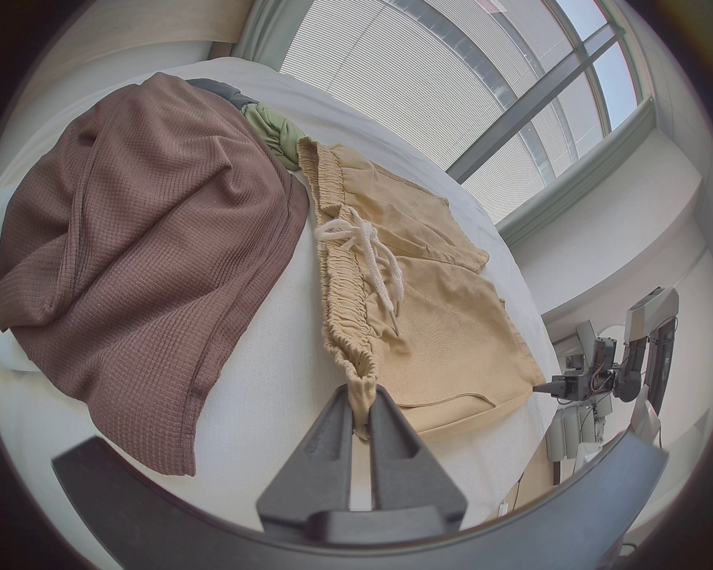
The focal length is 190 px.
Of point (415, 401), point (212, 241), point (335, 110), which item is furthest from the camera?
point (335, 110)

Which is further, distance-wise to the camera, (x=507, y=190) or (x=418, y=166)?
(x=507, y=190)

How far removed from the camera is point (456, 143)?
42.92 inches

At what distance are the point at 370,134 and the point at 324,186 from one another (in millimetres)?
522

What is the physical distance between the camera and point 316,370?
13.1 cm

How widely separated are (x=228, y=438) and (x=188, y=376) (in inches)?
1.91

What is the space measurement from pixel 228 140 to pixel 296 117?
308 mm

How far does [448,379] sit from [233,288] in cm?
21.7

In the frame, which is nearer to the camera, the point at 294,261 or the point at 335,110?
the point at 294,261

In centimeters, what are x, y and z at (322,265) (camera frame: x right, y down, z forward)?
(-2.5, -1.6, 14.5)

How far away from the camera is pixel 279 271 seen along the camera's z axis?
0.482ft

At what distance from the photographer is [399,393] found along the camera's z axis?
0.142 meters

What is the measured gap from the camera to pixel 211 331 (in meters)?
0.085

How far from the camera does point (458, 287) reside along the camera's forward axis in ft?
0.880

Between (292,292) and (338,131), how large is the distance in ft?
1.469

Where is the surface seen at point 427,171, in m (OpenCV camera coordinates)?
(0.290, -0.467, 0.689)

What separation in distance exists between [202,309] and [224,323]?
0.049 ft

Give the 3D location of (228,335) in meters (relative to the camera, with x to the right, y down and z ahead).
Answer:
(-0.075, 0.029, 0.098)

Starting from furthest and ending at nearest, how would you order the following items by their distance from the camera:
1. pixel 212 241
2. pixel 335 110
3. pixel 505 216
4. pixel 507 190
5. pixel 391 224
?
1. pixel 505 216
2. pixel 507 190
3. pixel 335 110
4. pixel 391 224
5. pixel 212 241

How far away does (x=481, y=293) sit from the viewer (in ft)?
0.972

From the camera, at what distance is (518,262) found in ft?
5.274

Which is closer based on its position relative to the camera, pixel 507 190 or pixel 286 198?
pixel 286 198

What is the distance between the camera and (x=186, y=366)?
0.222 ft
